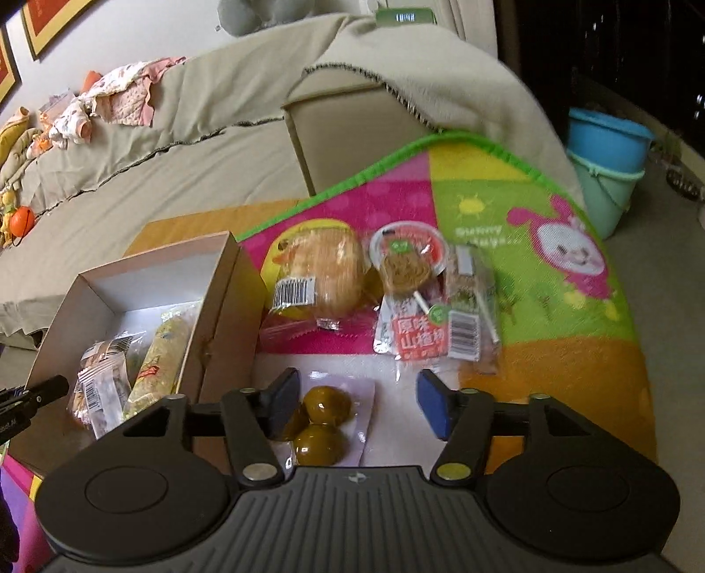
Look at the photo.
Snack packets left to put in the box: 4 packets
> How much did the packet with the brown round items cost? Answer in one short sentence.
I can't tell its price from the photo.
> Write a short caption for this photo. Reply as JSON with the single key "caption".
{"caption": "A gripper facing packaged snacks and an open box on a colourful cloth, with a covered sofa behind"}
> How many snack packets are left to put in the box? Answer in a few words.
4 packets
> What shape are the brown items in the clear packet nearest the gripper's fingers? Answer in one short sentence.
They are rounded, like small eggs or balls.
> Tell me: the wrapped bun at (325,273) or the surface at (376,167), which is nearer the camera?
wrapped bun at (325,273)
